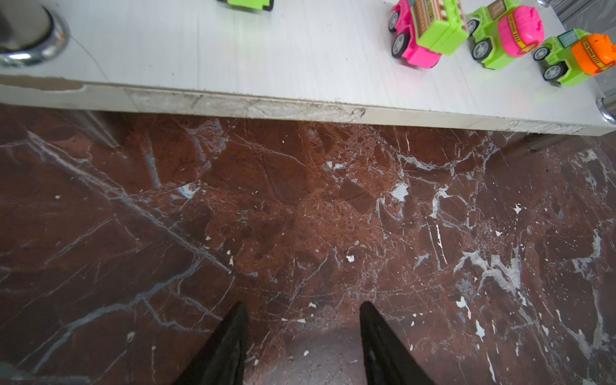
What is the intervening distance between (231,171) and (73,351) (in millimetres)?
117

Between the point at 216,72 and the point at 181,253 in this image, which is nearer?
the point at 216,72

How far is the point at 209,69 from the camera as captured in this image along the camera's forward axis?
10.1 cm

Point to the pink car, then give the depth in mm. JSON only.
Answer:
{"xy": [428, 33], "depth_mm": 121}

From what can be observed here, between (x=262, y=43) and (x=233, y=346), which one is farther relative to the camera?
(x=262, y=43)

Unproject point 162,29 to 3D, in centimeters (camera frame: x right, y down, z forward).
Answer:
(-6.7, -7.0, 10.0)

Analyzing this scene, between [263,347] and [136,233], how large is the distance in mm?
100

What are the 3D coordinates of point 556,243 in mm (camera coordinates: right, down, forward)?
(283, 55, 244)

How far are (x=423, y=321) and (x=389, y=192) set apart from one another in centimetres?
9.9

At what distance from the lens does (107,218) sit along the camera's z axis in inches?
4.97

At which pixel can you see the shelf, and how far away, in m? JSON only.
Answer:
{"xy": [266, 66], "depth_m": 0.112}

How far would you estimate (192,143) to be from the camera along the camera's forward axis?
154mm

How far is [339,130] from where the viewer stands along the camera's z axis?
0.198m

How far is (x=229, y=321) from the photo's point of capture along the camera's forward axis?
79 mm

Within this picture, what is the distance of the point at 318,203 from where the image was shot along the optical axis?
0.170 m

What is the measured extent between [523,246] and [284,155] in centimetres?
26.3

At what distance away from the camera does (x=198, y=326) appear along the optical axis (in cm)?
12.4

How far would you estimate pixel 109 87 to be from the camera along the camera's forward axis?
3.41 inches

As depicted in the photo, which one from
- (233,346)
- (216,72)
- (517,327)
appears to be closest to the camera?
(233,346)
